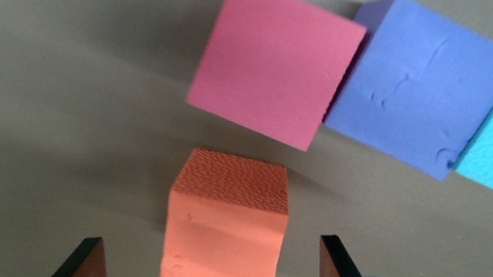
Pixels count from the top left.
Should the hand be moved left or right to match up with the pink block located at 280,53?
right
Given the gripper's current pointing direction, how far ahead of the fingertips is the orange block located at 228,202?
0.015 m
